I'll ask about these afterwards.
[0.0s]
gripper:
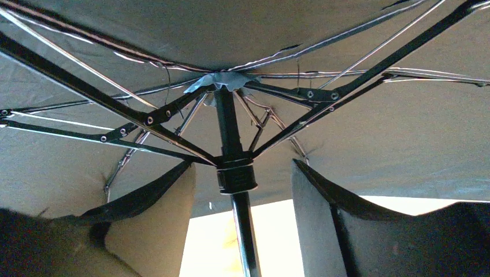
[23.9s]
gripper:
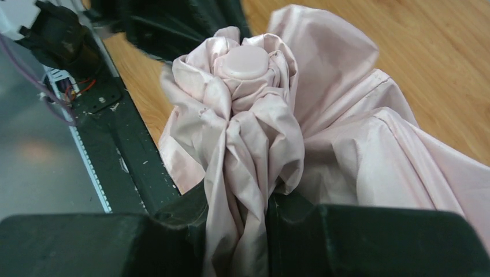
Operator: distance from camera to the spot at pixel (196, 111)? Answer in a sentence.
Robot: The camera sees the spot at pixel (196, 111) at a depth of 8.1 centimetres.
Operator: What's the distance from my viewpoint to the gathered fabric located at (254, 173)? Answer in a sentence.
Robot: Looking through the camera, the gathered fabric located at (254, 173) is about 7.6 centimetres away.
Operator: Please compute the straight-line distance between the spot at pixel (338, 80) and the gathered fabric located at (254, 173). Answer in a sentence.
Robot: The spot at pixel (338, 80) and the gathered fabric located at (254, 173) are 6.7 centimetres apart.
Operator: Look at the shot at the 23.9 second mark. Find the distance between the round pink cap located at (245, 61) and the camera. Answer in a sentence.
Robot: Along the camera's viewing axis, the round pink cap located at (245, 61) is 8.6 centimetres out.
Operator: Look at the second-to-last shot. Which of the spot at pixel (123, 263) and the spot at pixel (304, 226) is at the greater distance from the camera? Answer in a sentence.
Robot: Of the spot at pixel (123, 263) and the spot at pixel (304, 226), the more distant from the viewpoint is the spot at pixel (304, 226).
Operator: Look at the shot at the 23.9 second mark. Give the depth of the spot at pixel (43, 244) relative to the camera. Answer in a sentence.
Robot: The camera sees the spot at pixel (43, 244) at a depth of 3.1 centimetres.
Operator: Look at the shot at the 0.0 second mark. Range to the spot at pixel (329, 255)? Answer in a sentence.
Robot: The distance between the lens and the spot at pixel (329, 255) is 8.2 centimetres.
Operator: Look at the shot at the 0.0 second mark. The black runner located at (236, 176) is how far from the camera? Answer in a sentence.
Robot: The range from the camera to the black runner located at (236, 176) is 14.8 centimetres.
